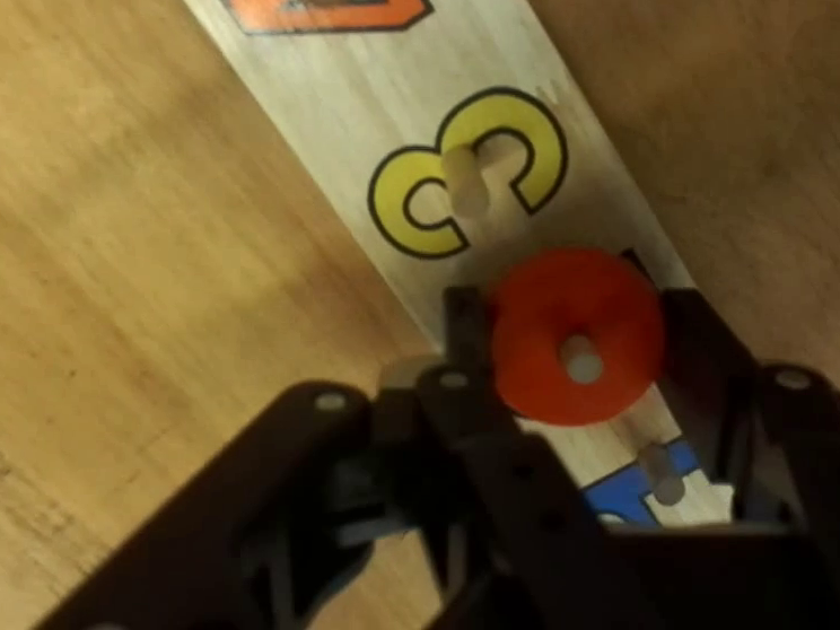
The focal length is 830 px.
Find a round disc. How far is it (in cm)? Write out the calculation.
Pixel: (539, 320)
Endpoints: (578, 247), (578, 426)
Apparent span = 426 - 247 = 179 px
Actual span ≈ 3.5 cm
Depth = focal length × actual span / apparent span = 830 × 3.5 / 179 = 16.2 cm
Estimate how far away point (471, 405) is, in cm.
11.9
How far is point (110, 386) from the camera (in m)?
0.191
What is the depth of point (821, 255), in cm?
18.4
